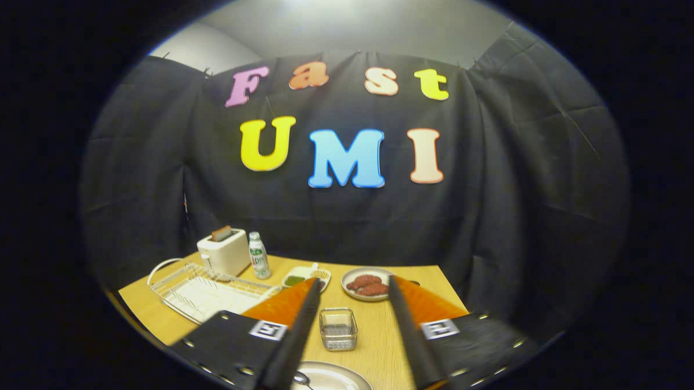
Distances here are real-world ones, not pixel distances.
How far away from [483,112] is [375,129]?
24.68 inches

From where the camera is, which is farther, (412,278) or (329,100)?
(329,100)

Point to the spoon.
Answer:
(306,382)

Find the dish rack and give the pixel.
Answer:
[202, 289]

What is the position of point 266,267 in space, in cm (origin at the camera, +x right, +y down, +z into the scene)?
(-29.4, 29.5, 59.2)

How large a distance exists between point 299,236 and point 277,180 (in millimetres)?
326

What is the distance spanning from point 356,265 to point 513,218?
804 mm

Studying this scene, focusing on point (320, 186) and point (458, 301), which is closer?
point (458, 301)

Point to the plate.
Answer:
(341, 389)

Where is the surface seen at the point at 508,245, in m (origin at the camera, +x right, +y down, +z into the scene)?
(0.726, 0.249, 0.593)

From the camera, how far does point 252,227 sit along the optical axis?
89.6cm

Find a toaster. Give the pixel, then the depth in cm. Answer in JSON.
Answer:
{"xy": [223, 253], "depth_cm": 51.0}

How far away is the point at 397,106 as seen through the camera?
32.40 inches

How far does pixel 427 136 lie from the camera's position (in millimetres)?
817

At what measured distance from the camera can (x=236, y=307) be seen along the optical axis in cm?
37.9

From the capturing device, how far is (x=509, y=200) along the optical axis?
618 mm

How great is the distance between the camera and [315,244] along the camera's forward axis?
34.87 inches

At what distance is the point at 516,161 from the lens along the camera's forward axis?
584mm

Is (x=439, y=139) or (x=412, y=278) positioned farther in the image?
(x=439, y=139)

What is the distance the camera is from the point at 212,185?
88.5 centimetres

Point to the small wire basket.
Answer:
(338, 329)

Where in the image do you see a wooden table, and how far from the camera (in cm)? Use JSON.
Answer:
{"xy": [382, 341], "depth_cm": 30.9}

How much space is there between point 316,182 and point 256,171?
0.321 m
